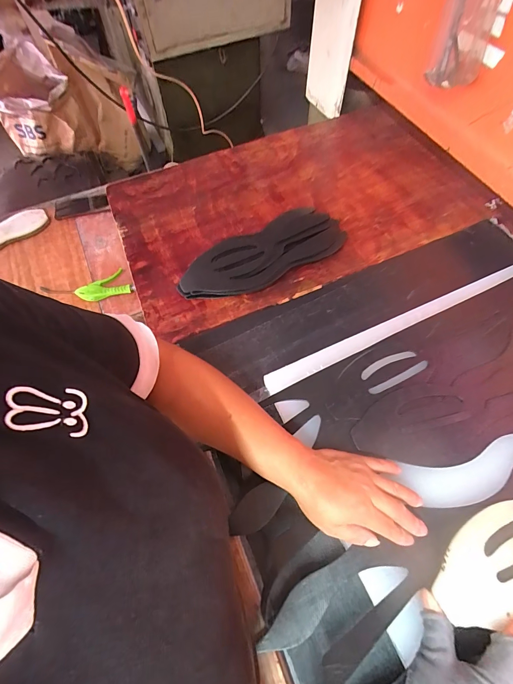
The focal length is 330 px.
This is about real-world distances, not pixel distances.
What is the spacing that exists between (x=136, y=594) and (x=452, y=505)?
0.340 meters

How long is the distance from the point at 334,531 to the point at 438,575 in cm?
10.2

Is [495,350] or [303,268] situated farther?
[303,268]

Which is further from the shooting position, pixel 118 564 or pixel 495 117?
pixel 495 117

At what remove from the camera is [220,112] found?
1621mm

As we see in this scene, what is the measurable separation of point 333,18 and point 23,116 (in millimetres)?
1808

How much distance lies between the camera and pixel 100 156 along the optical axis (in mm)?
2023

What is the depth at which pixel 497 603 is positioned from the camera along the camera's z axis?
29.9 centimetres

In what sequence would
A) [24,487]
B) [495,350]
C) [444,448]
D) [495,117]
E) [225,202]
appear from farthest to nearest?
[225,202], [495,117], [495,350], [444,448], [24,487]

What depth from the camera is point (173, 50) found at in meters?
1.355

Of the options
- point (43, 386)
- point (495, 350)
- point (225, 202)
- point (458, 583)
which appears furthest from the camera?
point (225, 202)

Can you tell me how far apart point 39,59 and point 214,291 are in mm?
2197

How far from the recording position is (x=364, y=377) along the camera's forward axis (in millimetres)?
430

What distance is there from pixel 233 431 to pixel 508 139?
0.568 metres

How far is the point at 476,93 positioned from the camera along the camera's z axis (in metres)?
0.502

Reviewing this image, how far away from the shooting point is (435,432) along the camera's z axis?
393 mm

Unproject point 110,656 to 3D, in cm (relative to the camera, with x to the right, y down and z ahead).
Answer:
(-6.2, 13.5, 14.2)

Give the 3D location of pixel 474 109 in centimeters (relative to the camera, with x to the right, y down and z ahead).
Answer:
(33.7, -36.0, 51.2)

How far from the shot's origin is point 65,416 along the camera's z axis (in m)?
0.181

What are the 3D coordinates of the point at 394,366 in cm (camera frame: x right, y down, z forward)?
(18.2, 3.3, 43.7)

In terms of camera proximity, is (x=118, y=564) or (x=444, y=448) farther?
(x=444, y=448)

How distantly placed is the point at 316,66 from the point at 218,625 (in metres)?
1.047

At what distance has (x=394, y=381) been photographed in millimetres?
426
